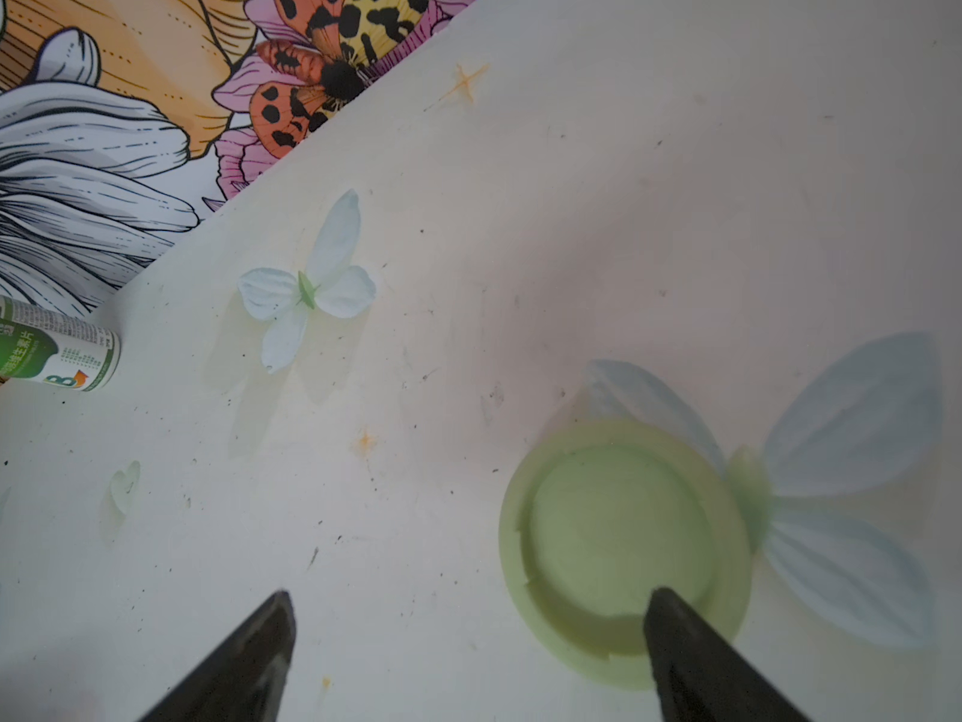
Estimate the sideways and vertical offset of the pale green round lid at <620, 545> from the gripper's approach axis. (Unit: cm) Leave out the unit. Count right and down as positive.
5.3, 2.6

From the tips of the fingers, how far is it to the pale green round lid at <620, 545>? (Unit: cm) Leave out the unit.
7.2

